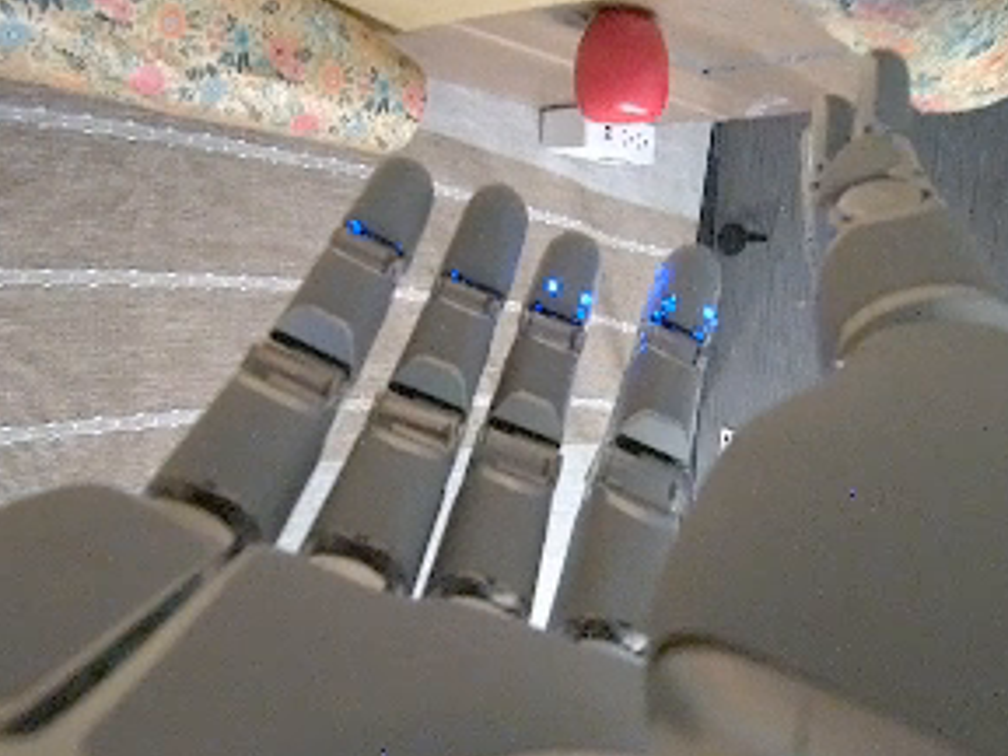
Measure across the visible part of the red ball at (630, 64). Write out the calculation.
Actual span ≈ 6.8 cm
Opposite edges: (575, 64), (666, 64)
Span in pixels = 666 - 575 = 91 px
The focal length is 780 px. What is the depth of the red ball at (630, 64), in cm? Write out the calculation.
Distance = focal length · actual span / span in pixels = 780 · 6.8 / 91 = 58.3 cm
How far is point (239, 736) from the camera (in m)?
0.061
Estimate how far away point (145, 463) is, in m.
0.656
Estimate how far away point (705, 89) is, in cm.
79.2
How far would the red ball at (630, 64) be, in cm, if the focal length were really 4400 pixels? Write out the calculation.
Distance = focal length · actual span / span in pixels = 4400 · 6.8 / 91 = 328.8 cm
